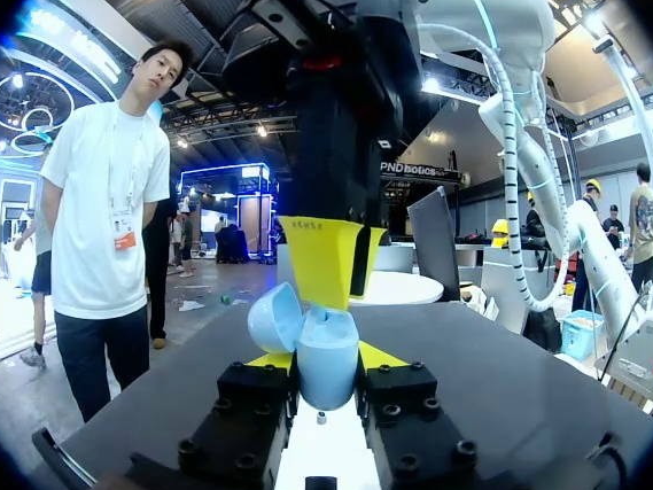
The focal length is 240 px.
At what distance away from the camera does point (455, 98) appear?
2816mm

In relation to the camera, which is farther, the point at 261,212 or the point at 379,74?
the point at 261,212

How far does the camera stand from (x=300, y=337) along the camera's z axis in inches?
3.69

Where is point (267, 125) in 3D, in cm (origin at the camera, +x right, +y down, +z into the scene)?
(-151.4, -311.0, 561.6)

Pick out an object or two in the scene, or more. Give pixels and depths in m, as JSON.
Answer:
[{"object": "light blue earbud case", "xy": [327, 359], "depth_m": 0.086}]

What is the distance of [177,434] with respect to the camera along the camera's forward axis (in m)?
0.147

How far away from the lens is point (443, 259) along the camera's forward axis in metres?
1.015

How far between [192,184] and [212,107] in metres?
2.230

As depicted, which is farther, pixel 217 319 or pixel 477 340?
pixel 217 319

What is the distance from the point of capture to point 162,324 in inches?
62.93

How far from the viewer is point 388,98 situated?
0.291 feet

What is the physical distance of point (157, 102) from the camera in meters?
2.506

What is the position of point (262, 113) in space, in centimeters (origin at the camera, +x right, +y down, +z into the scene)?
(-163.2, -337.8, 536.2)

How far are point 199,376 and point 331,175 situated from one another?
0.335 m

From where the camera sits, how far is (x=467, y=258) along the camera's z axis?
2.379 meters

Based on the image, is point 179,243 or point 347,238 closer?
point 347,238

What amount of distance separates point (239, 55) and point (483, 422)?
36.7cm

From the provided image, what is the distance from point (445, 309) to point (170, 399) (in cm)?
65.1
